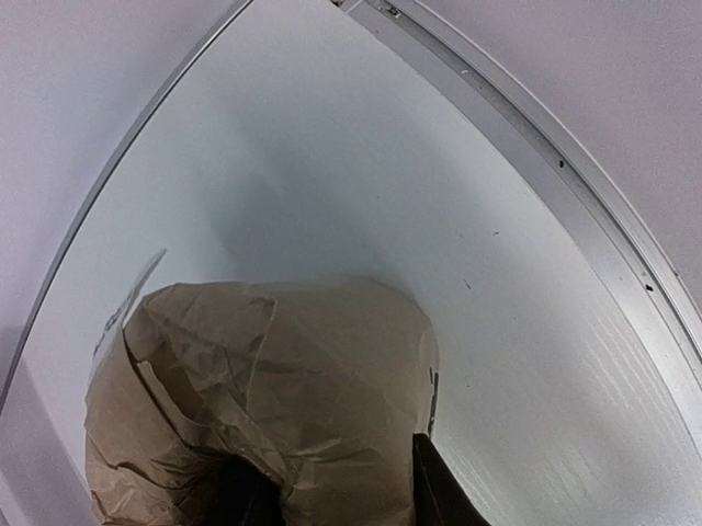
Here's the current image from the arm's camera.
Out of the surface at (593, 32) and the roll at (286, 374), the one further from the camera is the surface at (593, 32).
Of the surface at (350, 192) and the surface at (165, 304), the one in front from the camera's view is the surface at (165, 304).
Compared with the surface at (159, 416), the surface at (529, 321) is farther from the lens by 85 millimeters.
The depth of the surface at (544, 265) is 153 millimeters.
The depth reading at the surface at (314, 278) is 192 millimeters.
